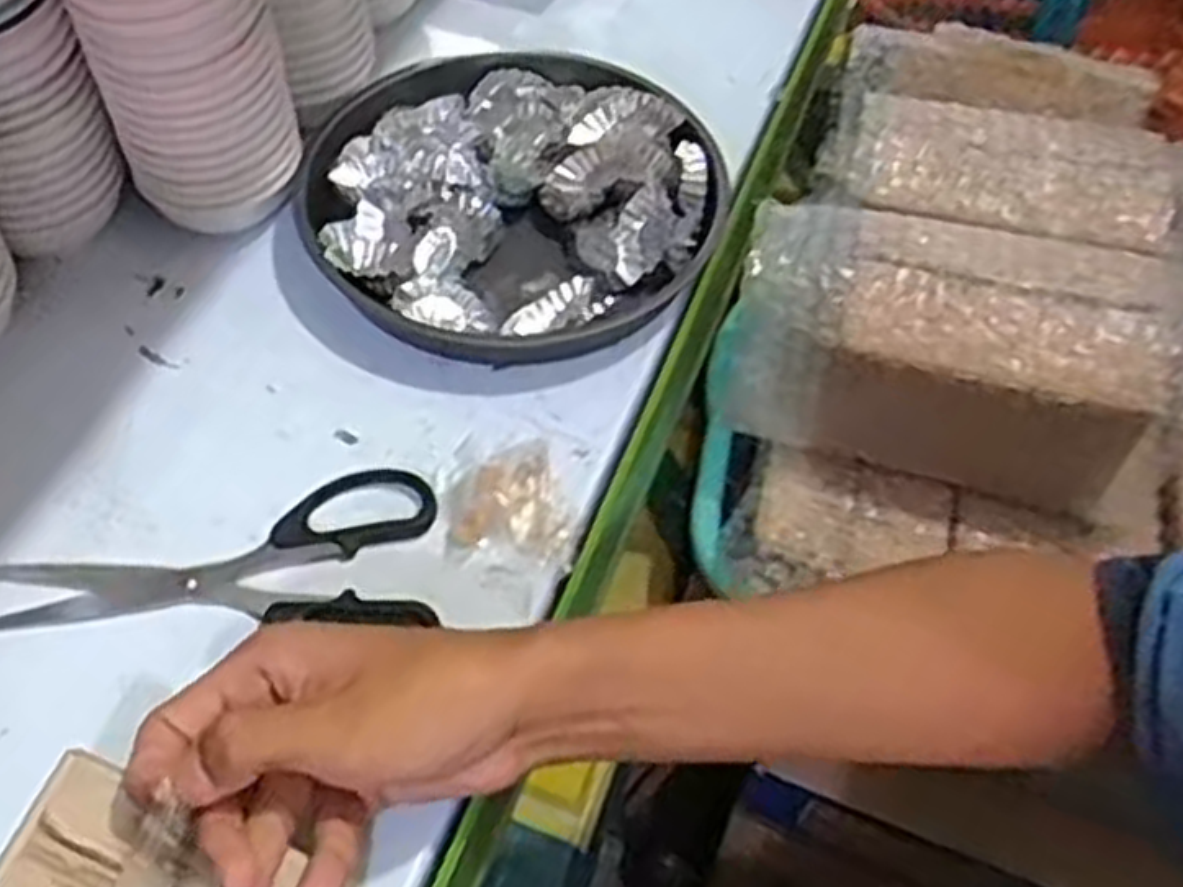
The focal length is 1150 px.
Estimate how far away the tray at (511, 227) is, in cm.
59.5
